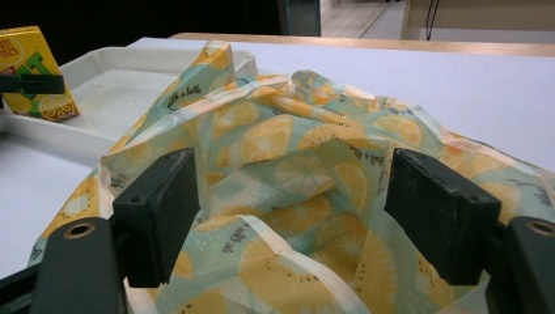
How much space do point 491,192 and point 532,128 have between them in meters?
0.157

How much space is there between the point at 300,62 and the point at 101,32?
1036 millimetres

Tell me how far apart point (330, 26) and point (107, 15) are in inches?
72.81

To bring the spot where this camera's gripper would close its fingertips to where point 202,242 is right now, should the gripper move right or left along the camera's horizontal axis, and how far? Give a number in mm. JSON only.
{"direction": "left", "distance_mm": 40}

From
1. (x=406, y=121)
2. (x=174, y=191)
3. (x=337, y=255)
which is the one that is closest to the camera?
(x=174, y=191)

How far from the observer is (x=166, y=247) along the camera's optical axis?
7.3 centimetres

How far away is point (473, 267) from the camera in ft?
0.222

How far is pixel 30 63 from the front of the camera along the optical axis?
340mm

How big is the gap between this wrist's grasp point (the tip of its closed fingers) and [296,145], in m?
0.051

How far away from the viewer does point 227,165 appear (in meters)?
0.203

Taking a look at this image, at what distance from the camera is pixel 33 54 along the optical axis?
1.106ft

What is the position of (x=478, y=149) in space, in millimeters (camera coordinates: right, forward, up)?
(125, 176, 4)

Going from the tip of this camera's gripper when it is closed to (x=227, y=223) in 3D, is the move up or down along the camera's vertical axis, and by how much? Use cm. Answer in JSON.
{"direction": "down", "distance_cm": 2.4}

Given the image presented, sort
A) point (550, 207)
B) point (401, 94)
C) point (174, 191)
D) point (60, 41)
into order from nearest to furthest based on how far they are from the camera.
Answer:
1. point (174, 191)
2. point (550, 207)
3. point (401, 94)
4. point (60, 41)

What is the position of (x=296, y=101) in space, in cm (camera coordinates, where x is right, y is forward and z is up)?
(1.4, 20.7, 4.0)

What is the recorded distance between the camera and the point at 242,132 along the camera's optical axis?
198 mm

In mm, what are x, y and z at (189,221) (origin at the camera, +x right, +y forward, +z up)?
(-28, 92, -21)

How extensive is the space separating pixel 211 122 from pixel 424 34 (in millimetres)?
1483

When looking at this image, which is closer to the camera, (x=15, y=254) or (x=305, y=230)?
(x=305, y=230)

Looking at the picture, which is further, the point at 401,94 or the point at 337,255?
the point at 401,94

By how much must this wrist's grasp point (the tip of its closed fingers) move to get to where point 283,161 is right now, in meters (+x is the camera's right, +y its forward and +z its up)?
(-0.004, 0.077, 0.003)

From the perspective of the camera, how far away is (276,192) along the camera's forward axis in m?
0.191

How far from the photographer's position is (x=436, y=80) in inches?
12.67

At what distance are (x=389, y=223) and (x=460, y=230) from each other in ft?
0.099

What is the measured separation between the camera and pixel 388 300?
0.344 ft

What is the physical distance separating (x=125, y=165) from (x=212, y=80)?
0.250ft

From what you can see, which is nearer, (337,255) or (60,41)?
(337,255)
